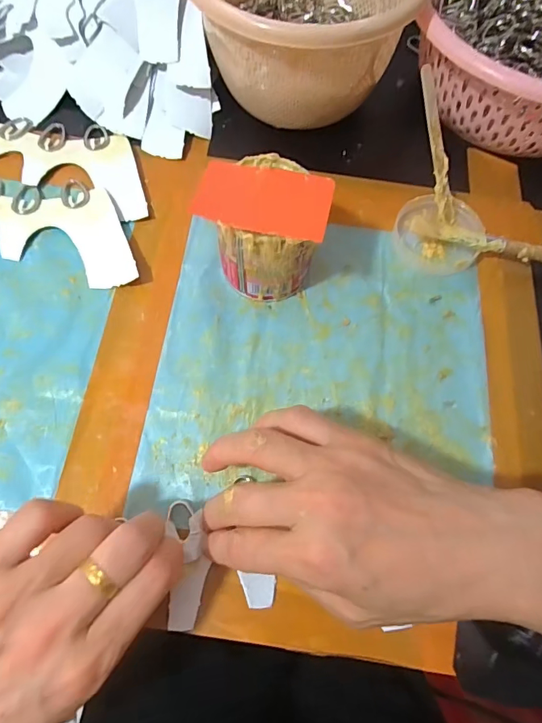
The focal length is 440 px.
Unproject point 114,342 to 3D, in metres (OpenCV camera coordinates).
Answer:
(-0.108, -0.013, 0.306)

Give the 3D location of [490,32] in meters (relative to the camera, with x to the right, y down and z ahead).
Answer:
(0.187, -0.280, 0.378)

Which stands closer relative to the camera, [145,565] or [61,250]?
[145,565]

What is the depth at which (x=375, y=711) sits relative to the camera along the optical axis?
362 mm

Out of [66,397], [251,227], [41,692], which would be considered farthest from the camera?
[66,397]

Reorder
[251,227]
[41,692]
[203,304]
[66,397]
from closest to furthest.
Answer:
[41,692]
[251,227]
[66,397]
[203,304]

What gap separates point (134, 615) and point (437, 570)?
0.133 metres

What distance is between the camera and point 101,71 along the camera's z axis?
14.68 inches

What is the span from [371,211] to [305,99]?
97mm

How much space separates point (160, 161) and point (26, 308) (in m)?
0.161

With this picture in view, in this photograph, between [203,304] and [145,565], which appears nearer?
[145,565]

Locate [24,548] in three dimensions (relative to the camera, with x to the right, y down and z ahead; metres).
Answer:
(-0.109, 0.083, 0.196)

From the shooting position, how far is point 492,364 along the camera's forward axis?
308mm

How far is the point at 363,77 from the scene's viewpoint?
1.097 ft

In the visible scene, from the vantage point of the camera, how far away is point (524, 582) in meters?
0.185

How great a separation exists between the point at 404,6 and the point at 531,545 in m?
0.330

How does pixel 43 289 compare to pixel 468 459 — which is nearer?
pixel 468 459

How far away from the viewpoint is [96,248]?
32.6cm

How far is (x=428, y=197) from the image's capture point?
343mm

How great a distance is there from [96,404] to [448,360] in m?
0.239

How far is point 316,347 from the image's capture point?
12.21 inches

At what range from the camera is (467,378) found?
30.2 centimetres

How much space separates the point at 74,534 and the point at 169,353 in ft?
0.437
